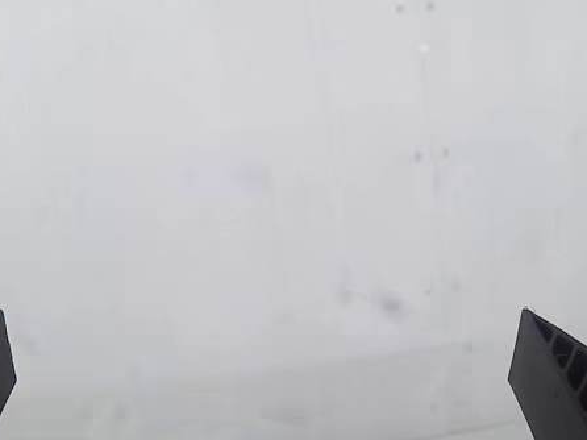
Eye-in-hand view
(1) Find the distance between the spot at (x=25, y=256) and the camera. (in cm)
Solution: 74.4 centimetres.
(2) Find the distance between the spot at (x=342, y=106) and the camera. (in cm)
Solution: 70.6 centimetres.
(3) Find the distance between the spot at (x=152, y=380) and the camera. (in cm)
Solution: 79.7 centimetres.
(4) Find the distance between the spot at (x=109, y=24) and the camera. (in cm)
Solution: 66.9 centimetres.
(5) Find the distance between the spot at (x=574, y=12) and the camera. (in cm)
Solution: 67.9 centimetres.
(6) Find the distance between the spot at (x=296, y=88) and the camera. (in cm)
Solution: 69.9 centimetres.
